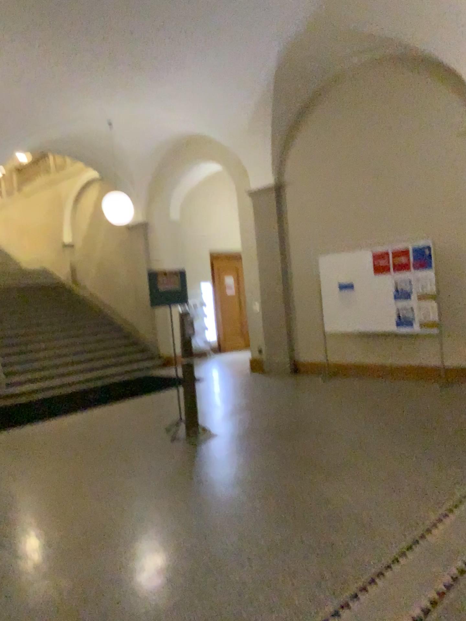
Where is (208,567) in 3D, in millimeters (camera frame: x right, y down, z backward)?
(-124, 1407, -2762)

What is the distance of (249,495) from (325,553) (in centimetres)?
95

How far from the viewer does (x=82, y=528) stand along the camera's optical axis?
3.35m

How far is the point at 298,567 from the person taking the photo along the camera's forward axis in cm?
269

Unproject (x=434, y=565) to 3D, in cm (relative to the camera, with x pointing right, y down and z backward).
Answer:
(103, 134, -265)

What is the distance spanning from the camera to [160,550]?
118 inches

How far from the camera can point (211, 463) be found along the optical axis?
174 inches

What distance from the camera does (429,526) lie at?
3043mm

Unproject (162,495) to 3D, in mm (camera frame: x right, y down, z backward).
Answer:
(-511, 1410, -3822)

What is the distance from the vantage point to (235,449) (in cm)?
477

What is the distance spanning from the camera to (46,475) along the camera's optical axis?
443 cm

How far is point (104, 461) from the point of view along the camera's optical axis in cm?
472

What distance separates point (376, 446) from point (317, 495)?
43.2 inches

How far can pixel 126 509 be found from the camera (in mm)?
3609
